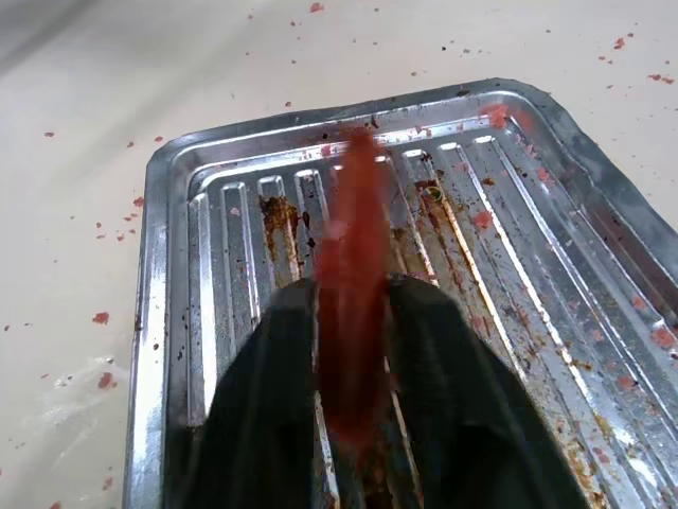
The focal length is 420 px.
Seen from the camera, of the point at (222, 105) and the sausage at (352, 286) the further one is the point at (222, 105).
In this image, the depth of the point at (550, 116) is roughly 138 millimetres.
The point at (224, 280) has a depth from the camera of 118 millimetres.
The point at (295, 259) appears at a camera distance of 121 millimetres.
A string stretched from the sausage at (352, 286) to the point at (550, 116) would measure 98 millimetres.
